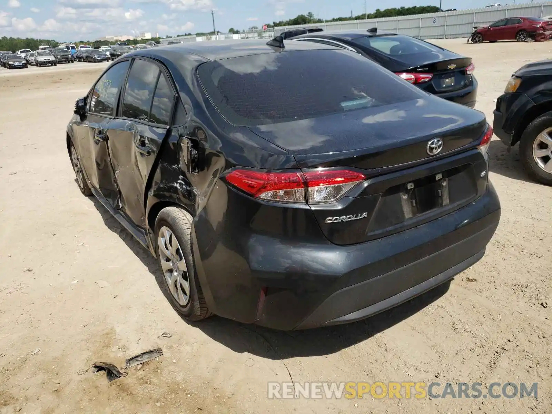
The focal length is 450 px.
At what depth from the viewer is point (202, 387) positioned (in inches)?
100

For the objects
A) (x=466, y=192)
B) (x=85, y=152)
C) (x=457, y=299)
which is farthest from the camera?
(x=85, y=152)

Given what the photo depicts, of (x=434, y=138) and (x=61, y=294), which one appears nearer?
(x=434, y=138)

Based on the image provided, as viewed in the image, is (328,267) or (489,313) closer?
(328,267)

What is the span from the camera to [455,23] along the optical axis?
40281 millimetres

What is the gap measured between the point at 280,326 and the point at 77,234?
3.10 meters

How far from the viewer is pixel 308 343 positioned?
9.34 feet

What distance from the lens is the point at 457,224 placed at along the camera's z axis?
2.57m

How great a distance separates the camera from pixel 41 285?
3734mm

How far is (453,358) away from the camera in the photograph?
2629 mm

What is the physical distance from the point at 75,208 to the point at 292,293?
3996mm

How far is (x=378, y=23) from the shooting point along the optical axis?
4831cm

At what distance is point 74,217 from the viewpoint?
509 cm

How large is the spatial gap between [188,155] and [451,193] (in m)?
1.52

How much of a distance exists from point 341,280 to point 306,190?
1.56 feet

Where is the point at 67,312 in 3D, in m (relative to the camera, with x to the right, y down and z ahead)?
(-1.53, 0.78, 3.34)

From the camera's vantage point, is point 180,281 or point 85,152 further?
point 85,152

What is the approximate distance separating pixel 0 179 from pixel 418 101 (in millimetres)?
6124

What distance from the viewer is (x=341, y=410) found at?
2.34 metres

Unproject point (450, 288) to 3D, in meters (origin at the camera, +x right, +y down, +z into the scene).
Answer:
(1.26, 0.59, 3.28)

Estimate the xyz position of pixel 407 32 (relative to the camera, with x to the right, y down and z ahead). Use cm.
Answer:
(1269, -1674, 4366)

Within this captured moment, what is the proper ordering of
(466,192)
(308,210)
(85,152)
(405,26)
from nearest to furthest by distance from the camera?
(308,210) < (466,192) < (85,152) < (405,26)

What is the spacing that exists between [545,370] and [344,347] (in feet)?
3.61
